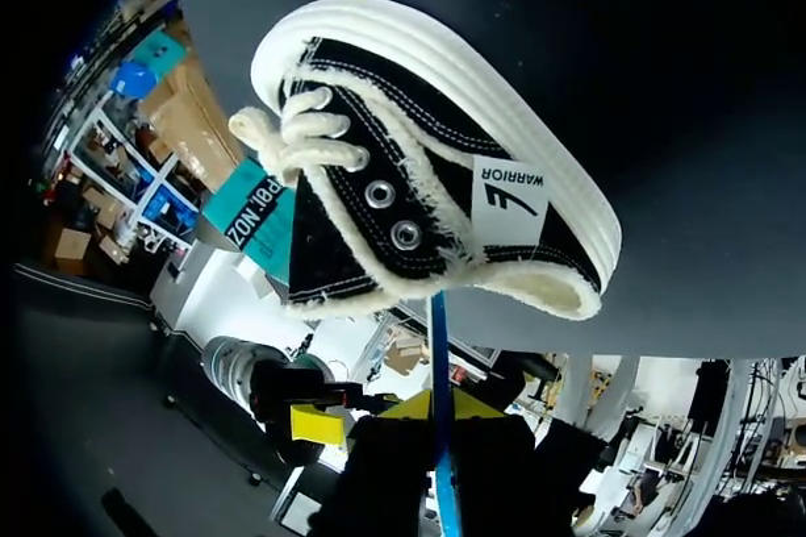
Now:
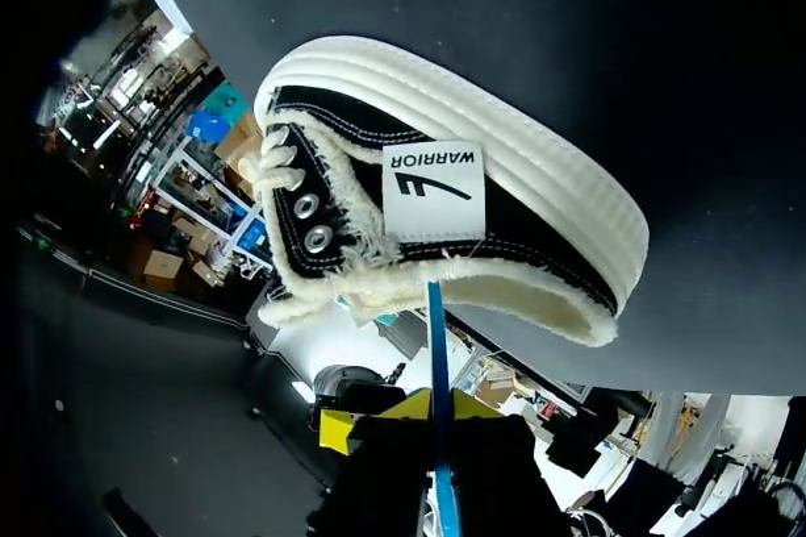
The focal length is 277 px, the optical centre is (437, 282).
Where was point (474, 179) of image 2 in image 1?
[541, 200]
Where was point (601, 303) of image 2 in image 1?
[595, 292]
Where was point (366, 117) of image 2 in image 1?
[442, 110]
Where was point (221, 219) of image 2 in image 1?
[128, 186]
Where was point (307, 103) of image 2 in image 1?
[368, 70]
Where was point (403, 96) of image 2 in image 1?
[484, 105]
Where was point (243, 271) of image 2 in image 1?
[147, 244]
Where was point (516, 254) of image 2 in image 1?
[557, 258]
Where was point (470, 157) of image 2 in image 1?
[540, 181]
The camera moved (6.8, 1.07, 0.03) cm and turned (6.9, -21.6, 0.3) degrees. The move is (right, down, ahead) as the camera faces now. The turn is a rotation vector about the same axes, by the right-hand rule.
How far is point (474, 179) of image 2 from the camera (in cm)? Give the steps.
Same point in image 1: (541, 200)
Lens distortion: too large to triangulate
Estimated depth ≈ 8.6 cm
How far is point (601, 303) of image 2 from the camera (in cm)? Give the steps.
Same point in image 1: (595, 292)
Lens distortion: too large to triangulate
Estimated depth ≈ 9.0 cm
